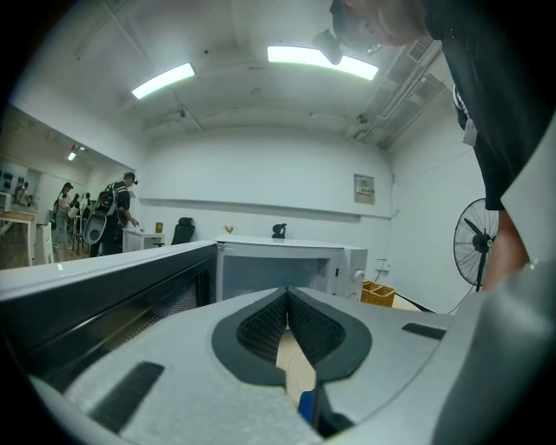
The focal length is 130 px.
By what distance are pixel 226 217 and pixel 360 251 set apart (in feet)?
7.088

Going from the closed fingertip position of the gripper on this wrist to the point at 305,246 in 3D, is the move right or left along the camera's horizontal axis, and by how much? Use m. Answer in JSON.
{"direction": "right", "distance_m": 0.052}

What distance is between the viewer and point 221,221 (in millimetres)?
2148

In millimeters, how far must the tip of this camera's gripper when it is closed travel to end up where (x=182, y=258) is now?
123

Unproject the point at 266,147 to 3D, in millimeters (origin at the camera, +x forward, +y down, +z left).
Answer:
(2150, -1338, 263)

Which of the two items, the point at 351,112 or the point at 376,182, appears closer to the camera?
the point at 351,112

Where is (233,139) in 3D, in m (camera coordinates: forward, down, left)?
(2.171, -1.570, 0.904)

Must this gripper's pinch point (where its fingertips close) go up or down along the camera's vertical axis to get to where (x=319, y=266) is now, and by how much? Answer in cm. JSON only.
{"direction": "down", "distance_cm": 8.6}

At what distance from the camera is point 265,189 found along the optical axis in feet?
6.906

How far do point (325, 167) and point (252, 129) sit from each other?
154.6 centimetres

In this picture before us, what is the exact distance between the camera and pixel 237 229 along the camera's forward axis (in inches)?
84.07

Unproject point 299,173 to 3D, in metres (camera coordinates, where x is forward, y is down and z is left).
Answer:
(2.118, -0.821, -0.307)

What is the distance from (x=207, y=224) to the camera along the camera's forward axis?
84.71 inches

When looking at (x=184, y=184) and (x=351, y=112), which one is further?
(x=184, y=184)

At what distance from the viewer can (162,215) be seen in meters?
2.191

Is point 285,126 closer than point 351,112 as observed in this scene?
No

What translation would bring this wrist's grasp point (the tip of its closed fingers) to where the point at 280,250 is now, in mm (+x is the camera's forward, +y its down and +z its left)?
(183, 11, 10)

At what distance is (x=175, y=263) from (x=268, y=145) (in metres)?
2.487

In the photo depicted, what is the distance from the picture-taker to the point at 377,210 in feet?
6.797

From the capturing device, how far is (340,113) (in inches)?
67.01

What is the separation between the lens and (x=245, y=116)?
1.961 metres

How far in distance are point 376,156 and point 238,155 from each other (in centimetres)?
268.9

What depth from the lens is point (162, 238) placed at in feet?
7.018

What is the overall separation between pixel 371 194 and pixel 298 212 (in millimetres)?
1402

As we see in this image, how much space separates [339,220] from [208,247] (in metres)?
2.217
